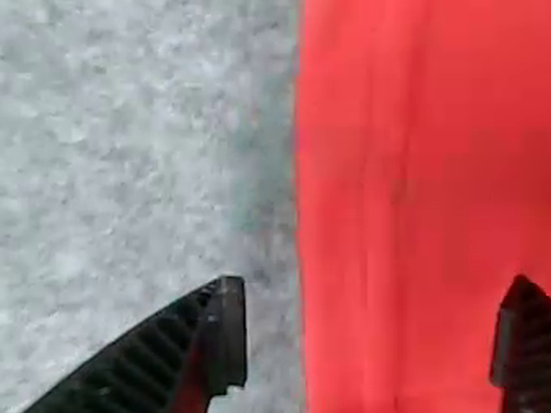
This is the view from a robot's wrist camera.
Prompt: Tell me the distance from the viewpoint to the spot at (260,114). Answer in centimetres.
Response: Around 11.7 centimetres

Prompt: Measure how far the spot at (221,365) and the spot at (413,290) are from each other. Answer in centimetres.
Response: Around 3.7 centimetres

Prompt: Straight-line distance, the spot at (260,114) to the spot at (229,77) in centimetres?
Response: Around 0.8 centimetres

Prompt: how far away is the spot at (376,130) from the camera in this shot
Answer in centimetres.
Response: Around 11.9 centimetres

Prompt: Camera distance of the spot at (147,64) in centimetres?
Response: Around 11.3 centimetres

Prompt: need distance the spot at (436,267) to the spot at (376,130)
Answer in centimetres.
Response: Around 2.8 centimetres

